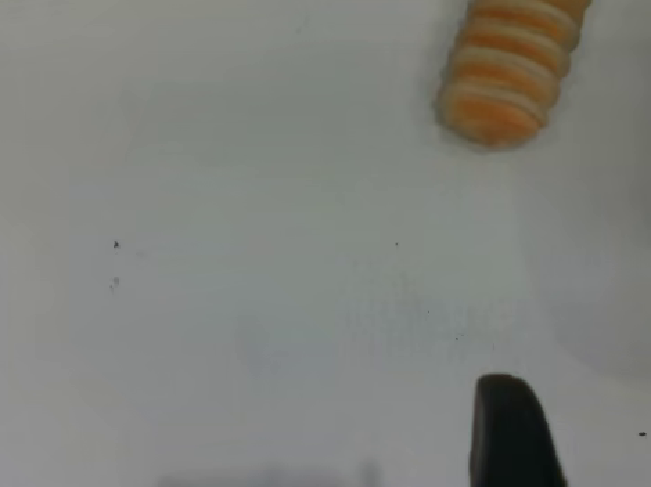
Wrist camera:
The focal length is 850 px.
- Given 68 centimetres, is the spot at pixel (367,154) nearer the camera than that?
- Yes
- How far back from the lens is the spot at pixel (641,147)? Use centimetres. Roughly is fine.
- Approximately 49 centimetres
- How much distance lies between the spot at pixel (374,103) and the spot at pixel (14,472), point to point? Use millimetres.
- Approximately 280 millimetres
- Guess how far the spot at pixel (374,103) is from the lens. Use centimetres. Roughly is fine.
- Approximately 50 centimetres
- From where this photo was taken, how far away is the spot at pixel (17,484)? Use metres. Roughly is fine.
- Approximately 0.44 metres
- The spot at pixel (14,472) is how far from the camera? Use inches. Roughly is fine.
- Approximately 17 inches
